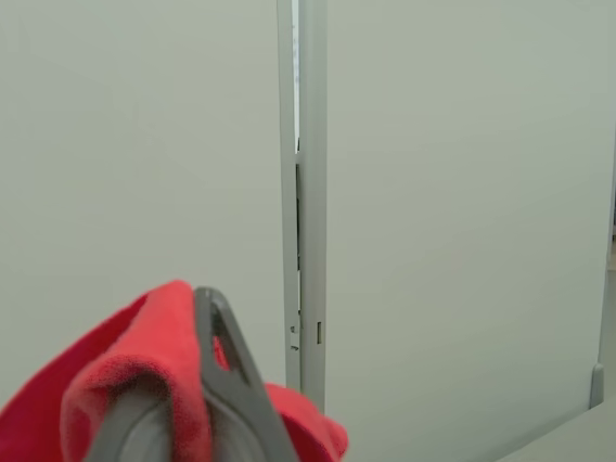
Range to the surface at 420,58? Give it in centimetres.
92.3cm

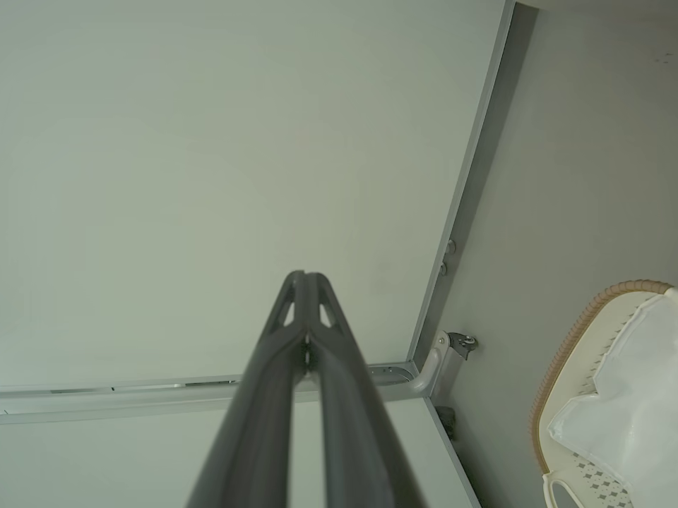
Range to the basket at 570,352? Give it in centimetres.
43.5cm

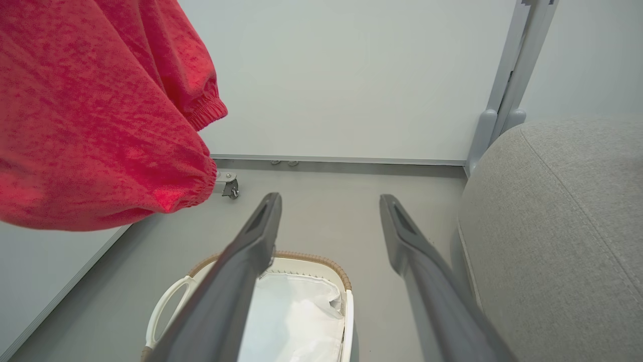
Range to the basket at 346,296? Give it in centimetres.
37.0cm

